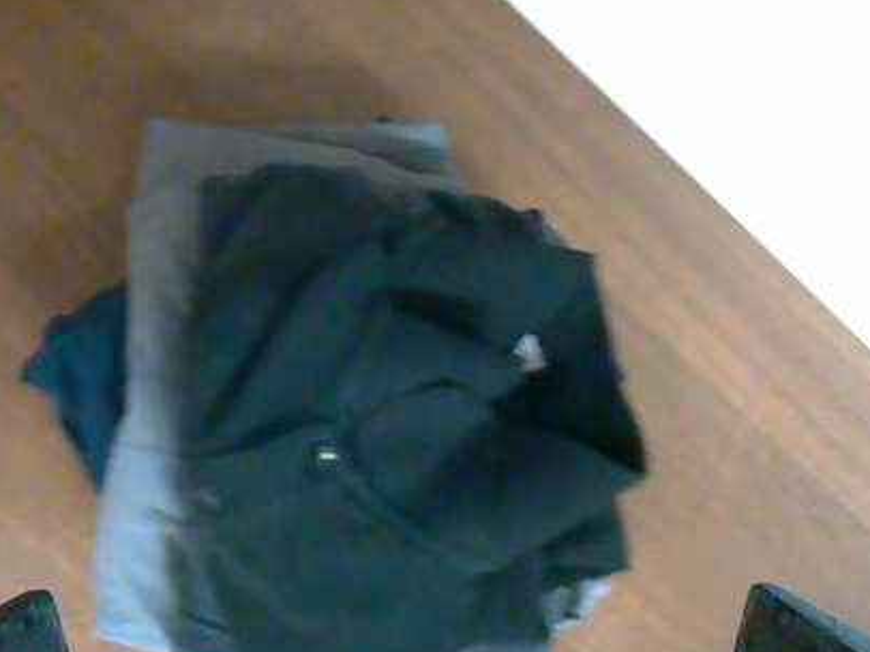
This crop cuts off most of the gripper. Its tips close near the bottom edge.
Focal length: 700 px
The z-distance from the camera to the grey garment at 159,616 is 29.4 cm.
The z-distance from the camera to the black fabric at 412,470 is 29.2 cm.
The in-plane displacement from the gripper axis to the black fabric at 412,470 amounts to 0.2 cm to the right and 9.1 cm down.
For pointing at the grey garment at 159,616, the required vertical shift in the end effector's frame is down.
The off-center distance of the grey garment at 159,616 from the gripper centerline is 10.5 cm to the left.
